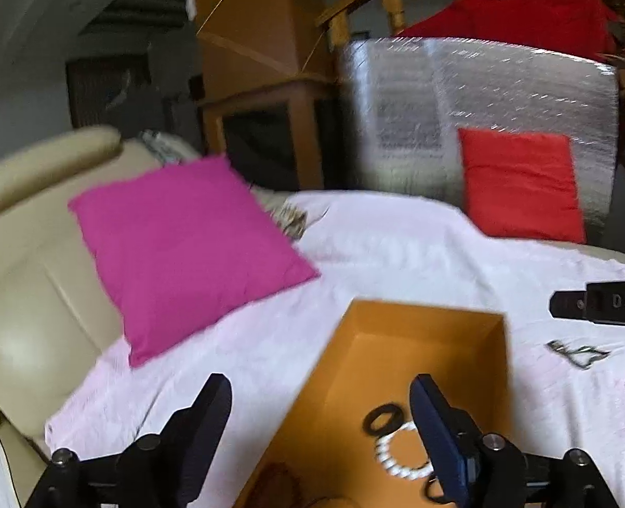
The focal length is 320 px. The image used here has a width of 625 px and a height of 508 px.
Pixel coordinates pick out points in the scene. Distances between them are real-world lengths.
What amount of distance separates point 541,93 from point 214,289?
1135 millimetres

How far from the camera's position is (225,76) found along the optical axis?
38.03 inches

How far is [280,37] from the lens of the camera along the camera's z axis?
0.851 meters

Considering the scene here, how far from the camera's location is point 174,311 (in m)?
0.477

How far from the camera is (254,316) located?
533 millimetres

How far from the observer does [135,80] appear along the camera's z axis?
11.594ft

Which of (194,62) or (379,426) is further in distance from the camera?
(194,62)

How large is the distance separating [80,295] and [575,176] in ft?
4.700

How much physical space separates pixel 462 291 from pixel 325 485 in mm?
398

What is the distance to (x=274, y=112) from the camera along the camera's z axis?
38.51 inches

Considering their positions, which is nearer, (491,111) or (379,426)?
(379,426)

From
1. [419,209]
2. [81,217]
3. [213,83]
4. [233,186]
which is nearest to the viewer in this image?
[81,217]

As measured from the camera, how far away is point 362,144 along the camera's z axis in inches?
44.25

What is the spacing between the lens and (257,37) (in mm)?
871

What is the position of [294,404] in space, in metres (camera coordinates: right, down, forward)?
(-0.017, 0.141, 0.276)

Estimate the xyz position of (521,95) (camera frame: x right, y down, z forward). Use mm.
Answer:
(683, -559, 802)

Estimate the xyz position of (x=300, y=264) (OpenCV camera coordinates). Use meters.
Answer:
(-0.025, 0.020, 0.634)

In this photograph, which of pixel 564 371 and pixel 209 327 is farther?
pixel 209 327

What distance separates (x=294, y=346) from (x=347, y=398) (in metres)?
0.130

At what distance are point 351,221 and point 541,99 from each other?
81.2cm

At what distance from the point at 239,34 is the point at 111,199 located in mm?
753

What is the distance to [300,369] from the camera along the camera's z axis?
0.397 m

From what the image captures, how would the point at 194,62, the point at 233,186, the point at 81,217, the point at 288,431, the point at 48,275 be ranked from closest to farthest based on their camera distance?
the point at 288,431
the point at 48,275
the point at 81,217
the point at 233,186
the point at 194,62
